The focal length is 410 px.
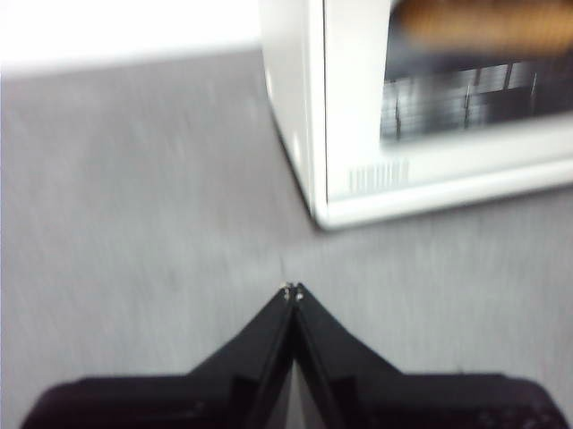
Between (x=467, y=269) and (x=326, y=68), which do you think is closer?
(x=326, y=68)

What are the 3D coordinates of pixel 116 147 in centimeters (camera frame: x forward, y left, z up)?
(42.2, 18.2, 7.0)

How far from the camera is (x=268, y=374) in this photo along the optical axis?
8.0cm

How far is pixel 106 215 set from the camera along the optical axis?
0.33 m

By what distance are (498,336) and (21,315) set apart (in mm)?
285

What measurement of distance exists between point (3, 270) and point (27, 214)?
0.216 feet

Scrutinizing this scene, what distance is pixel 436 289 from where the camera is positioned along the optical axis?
25.2 centimetres

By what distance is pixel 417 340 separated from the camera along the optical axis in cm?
22.6

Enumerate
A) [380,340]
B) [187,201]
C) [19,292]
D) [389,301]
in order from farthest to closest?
[187,201] > [19,292] > [389,301] > [380,340]

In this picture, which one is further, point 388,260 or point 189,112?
point 189,112

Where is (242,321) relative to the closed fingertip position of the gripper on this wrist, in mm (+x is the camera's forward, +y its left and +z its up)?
(119, 31, -34)

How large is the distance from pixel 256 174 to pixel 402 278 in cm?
16.5

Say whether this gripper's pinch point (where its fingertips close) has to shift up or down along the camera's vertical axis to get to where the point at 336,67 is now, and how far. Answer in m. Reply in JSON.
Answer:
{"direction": "up", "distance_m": 0.104}

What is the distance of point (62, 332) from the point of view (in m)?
0.24

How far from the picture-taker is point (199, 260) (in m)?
0.28

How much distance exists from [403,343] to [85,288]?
0.670ft

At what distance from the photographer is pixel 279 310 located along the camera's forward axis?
10.8 cm

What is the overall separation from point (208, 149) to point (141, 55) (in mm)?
340

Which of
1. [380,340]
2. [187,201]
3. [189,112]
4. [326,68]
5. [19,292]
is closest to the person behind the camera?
[326,68]

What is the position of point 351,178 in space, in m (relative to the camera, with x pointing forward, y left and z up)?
(0.253, -0.036, 0.023)

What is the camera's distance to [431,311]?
0.788ft

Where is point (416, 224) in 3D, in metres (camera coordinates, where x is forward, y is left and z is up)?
(0.300, -0.091, -0.007)

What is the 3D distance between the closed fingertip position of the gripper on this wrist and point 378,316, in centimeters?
13.0

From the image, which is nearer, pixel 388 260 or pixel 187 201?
pixel 388 260

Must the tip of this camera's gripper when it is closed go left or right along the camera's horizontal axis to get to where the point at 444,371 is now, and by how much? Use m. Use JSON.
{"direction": "right", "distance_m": 0.077}

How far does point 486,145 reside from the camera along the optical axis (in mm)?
260

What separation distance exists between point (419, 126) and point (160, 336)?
198 mm
